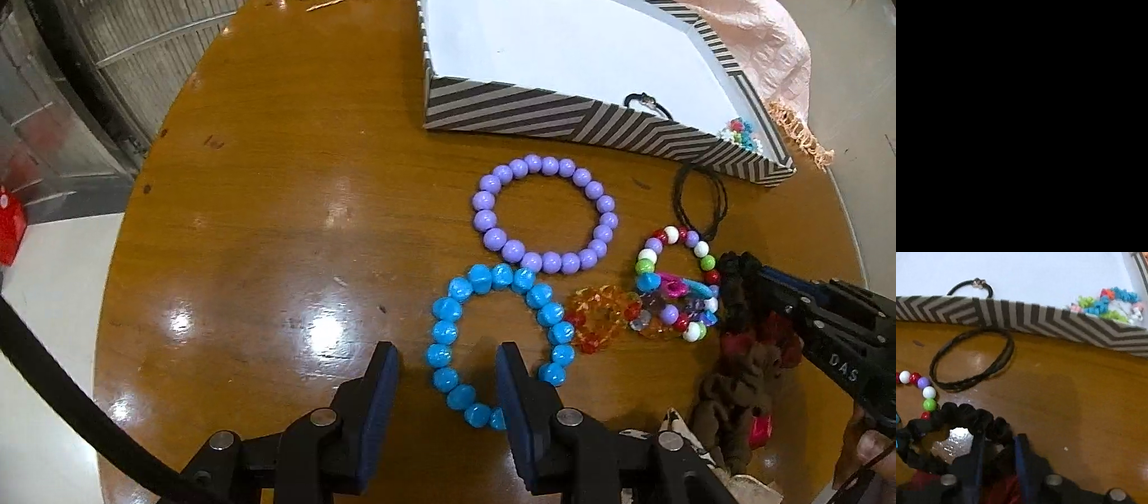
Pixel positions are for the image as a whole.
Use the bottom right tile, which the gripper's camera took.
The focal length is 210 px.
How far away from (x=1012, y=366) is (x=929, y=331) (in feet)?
0.27

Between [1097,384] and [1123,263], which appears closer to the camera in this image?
[1097,384]

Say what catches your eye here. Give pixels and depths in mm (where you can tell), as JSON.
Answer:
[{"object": "black scrunchie", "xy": [952, 433], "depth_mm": 131}, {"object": "striped box", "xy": [993, 312], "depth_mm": 144}, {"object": "black hair tie", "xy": [970, 287]}]

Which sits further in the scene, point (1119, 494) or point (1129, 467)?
point (1129, 467)

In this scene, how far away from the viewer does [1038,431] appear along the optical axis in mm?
133

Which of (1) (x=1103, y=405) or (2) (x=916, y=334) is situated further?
(2) (x=916, y=334)

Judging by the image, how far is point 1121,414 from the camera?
138mm

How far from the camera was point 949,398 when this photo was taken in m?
0.14

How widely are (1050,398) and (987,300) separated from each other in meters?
0.08

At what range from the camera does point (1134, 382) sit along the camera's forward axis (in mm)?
149

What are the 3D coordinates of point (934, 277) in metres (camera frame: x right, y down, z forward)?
(-0.093, -0.112, 0.196)

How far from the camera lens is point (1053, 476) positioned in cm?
7.9

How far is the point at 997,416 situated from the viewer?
12.6 cm

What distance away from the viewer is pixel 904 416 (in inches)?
5.29

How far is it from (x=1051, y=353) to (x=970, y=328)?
7.1 centimetres

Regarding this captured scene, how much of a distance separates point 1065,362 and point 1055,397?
2.9 centimetres

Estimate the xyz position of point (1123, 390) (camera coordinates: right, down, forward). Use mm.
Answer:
(78, 9, 146)

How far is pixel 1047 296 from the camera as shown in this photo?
0.18 meters
